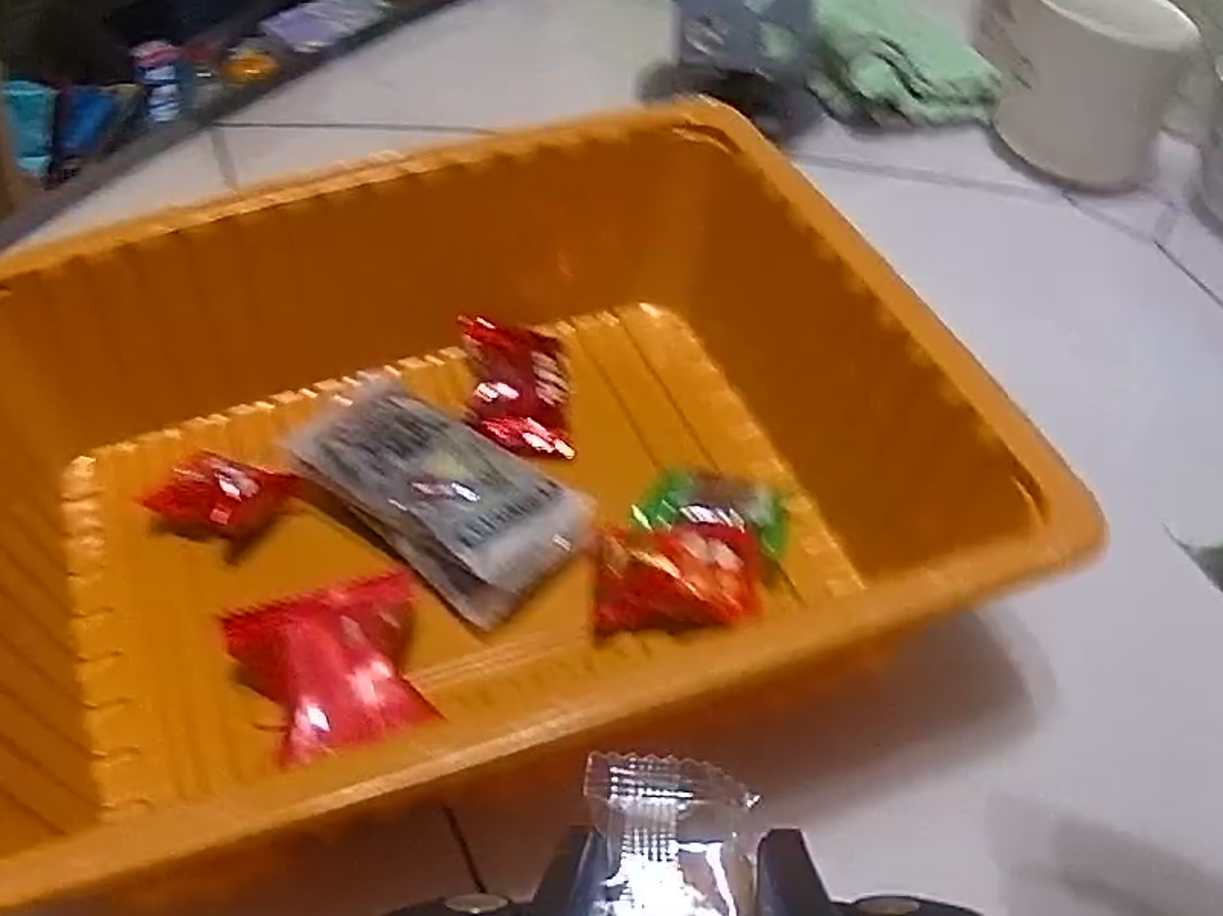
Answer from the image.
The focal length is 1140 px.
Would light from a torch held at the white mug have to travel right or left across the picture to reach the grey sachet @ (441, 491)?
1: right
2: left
2: left
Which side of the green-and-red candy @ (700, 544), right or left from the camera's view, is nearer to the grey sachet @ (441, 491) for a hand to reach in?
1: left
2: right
1: left
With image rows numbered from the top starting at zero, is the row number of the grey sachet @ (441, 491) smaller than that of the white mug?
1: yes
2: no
2: no
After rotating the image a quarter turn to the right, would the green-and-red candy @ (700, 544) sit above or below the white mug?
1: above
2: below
1: above
